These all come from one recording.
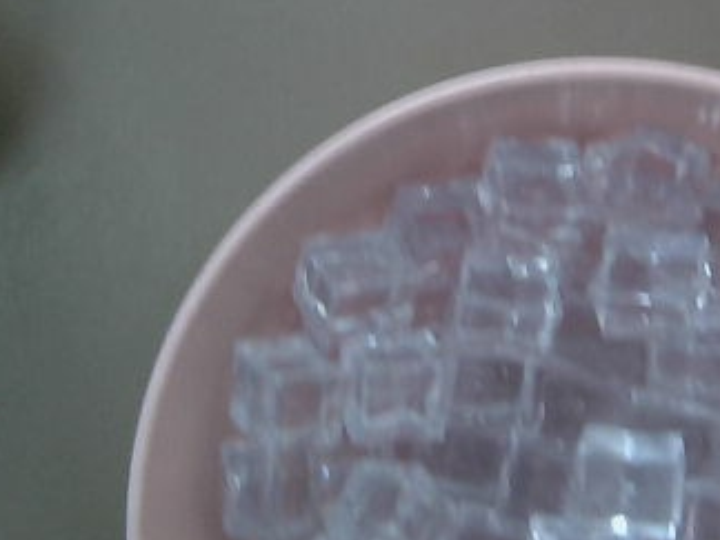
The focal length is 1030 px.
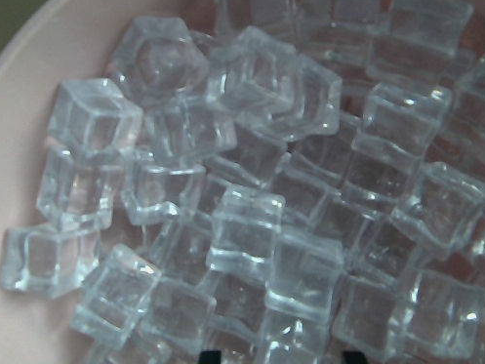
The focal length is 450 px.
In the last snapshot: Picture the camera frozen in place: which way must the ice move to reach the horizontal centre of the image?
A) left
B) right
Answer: B)
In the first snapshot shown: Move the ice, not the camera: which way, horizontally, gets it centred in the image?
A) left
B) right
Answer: A)
